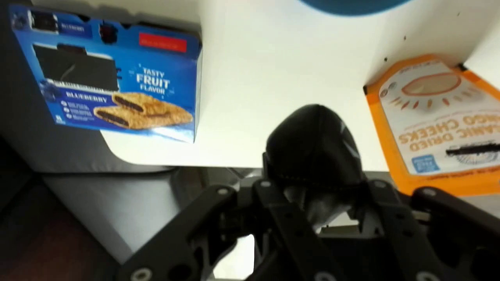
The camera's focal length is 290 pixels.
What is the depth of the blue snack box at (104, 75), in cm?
33.2
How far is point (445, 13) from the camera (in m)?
0.319
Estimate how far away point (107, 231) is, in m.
1.271
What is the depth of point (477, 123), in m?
0.264
